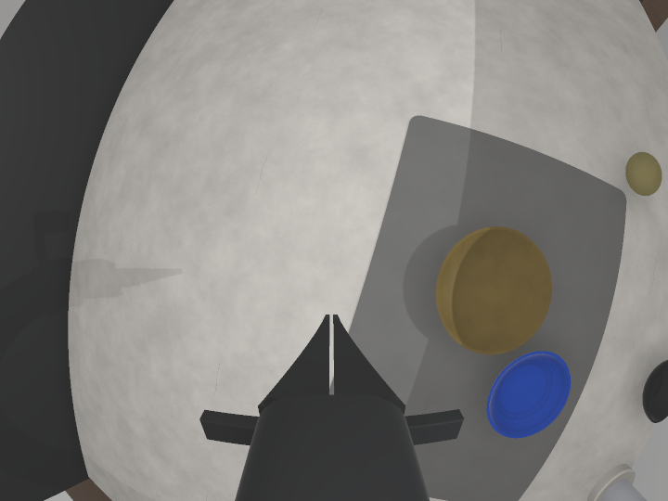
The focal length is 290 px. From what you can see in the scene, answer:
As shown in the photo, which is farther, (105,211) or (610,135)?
(105,211)

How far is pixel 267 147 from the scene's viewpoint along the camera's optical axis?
0.350 metres

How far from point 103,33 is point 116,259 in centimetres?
49.3

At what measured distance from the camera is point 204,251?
0.361 meters

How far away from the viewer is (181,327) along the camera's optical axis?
364mm

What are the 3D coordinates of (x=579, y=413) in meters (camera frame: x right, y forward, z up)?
(0.313, 0.231, -0.208)

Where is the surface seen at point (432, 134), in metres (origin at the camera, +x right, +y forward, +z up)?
(0.114, 0.302, 0.134)

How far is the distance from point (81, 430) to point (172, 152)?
0.758 metres

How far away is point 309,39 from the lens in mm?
351

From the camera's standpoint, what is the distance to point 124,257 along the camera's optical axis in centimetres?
40.4

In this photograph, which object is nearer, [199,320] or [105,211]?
[199,320]

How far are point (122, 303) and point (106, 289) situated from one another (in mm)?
59

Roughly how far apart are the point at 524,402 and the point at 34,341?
87.7 centimetres

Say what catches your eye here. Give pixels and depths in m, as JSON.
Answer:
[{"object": "ball", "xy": [643, 173], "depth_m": 0.192}, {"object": "bowl", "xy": [494, 290], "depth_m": 0.272}]

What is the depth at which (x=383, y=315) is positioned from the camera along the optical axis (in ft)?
0.989

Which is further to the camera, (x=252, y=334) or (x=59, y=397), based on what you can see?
(x=59, y=397)

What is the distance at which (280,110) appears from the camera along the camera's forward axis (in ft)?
1.149

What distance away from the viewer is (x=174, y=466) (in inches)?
14.18
